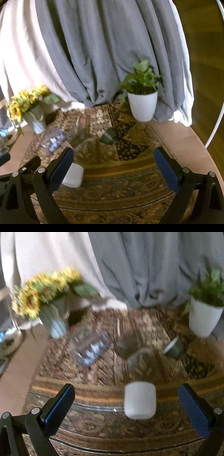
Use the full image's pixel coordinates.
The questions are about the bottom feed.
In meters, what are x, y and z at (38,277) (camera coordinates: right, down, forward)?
(-0.280, -0.244, 0.361)

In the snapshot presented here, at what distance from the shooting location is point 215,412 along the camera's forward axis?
0.167 ft

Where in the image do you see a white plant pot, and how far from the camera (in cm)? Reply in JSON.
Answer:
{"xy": [204, 318], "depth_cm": 35.8}

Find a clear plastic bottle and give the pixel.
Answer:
(91, 348)

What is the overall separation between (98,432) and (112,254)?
0.546 m

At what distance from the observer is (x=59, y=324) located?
0.477 m

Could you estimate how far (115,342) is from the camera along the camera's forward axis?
0.354 metres

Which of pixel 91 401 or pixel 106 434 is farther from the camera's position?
pixel 91 401

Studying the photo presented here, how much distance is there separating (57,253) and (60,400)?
569 mm

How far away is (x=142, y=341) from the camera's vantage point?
0.435 meters

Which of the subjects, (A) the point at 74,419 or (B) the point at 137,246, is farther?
(B) the point at 137,246

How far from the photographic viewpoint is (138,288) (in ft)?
1.586

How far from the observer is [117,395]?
291mm

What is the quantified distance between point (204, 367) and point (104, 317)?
18.72 inches

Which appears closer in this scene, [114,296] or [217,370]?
[217,370]

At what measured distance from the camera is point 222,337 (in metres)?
0.374

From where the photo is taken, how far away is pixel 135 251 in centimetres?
36.9

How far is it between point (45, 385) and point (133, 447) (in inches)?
11.57

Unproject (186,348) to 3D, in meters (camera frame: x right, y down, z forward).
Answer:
(0.261, 0.014, 0.385)

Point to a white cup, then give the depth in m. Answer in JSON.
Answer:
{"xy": [140, 400], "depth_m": 0.213}

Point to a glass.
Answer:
(128, 344)

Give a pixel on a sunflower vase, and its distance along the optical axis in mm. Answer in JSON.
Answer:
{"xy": [54, 320], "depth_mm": 449}
